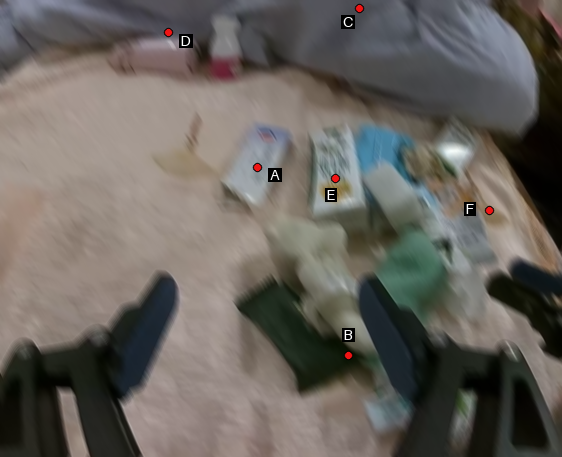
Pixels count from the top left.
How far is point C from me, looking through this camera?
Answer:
~30.2 cm.
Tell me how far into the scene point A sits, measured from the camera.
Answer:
~28.3 cm.
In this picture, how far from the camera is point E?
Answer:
~25.8 cm.
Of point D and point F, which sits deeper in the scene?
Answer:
Point D.
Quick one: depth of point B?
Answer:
~17.7 cm.
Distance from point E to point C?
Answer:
~27.1 cm.
